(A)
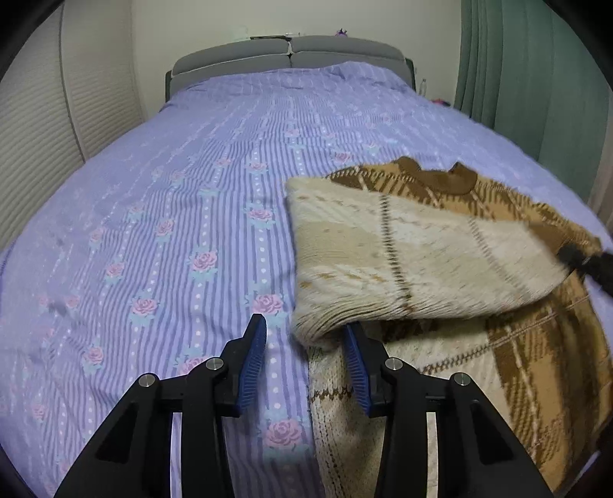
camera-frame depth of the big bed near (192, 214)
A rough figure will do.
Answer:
roughly 214 mm
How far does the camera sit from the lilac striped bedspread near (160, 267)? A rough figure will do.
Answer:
roughly 176 mm
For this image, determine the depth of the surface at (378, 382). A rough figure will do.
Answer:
roughly 71 mm
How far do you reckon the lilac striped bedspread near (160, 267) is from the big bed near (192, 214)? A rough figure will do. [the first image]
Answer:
roughly 65 mm
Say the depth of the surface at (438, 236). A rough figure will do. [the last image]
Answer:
roughly 174 mm
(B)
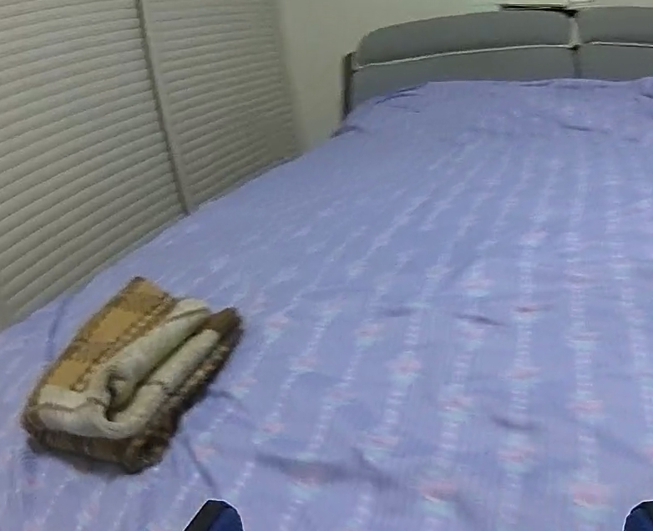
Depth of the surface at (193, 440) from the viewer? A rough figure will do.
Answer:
roughly 420 mm
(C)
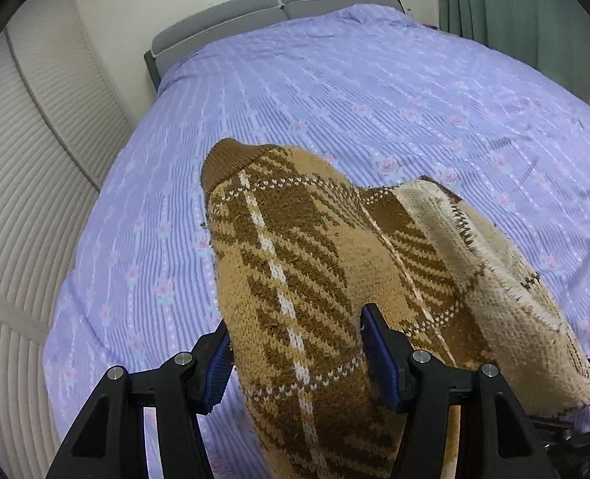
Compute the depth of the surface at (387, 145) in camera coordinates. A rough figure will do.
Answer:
roughly 251 mm
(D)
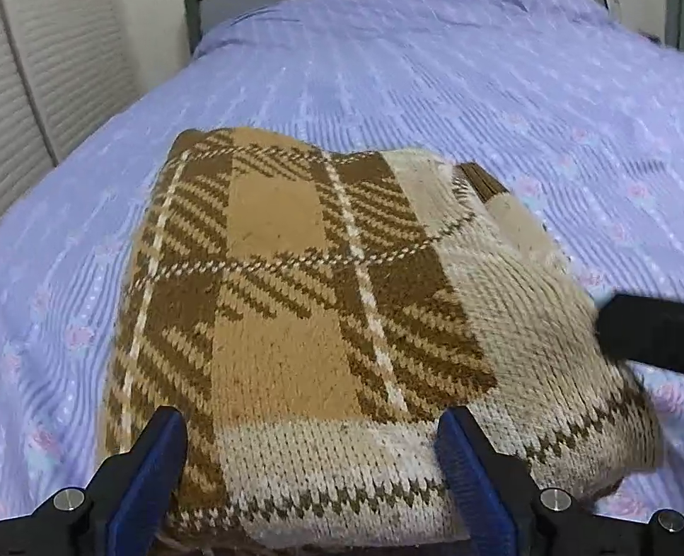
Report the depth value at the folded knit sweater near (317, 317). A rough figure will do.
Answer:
roughly 144 mm
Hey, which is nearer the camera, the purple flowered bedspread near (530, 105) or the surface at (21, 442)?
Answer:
the surface at (21, 442)
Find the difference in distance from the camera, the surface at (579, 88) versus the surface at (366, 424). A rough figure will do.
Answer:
roughly 358 mm
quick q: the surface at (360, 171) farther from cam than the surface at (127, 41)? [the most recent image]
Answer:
no
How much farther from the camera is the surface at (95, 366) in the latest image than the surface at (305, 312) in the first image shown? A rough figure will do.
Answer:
82 mm
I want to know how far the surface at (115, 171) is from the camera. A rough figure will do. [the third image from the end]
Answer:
roughly 1636 mm
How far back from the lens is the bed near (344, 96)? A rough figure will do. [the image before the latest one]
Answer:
roughly 348 mm
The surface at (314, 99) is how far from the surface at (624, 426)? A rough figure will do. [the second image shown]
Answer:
roughly 2408 mm
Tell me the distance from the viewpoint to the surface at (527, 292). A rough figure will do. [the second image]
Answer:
roughly 480 mm
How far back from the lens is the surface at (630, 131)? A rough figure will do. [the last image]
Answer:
roughly 354 mm
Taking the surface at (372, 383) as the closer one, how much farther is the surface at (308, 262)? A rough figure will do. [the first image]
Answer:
roughly 79 mm
